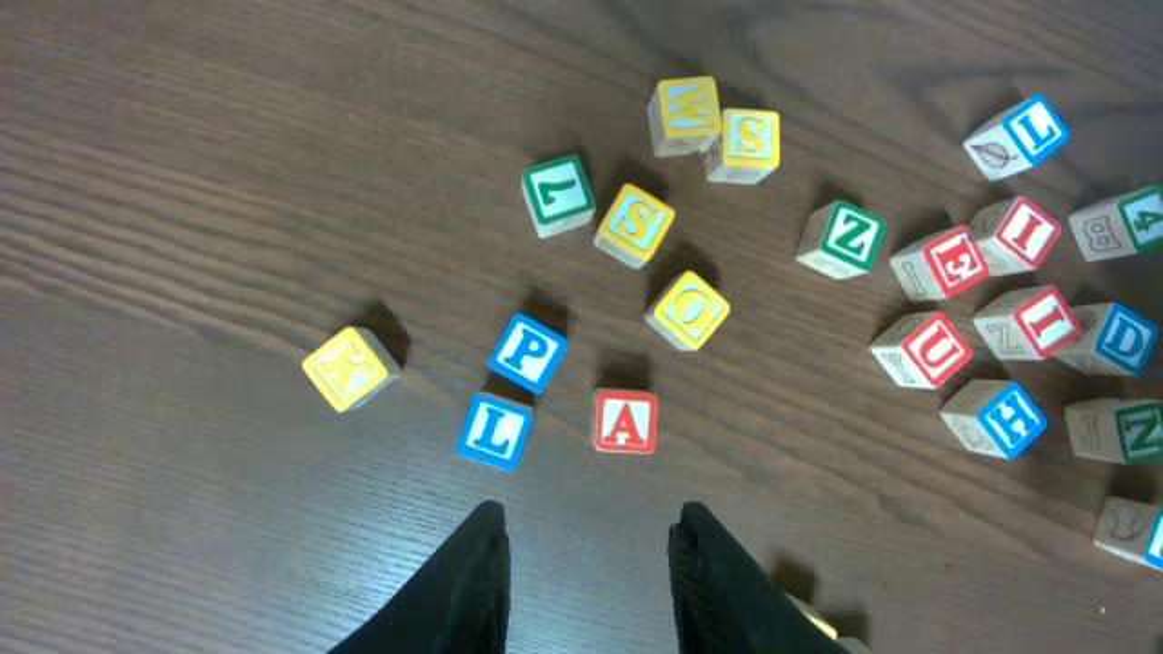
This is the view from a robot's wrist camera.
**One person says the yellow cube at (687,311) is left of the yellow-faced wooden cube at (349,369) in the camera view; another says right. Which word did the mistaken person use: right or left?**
left

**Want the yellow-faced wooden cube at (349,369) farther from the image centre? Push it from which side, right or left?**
right

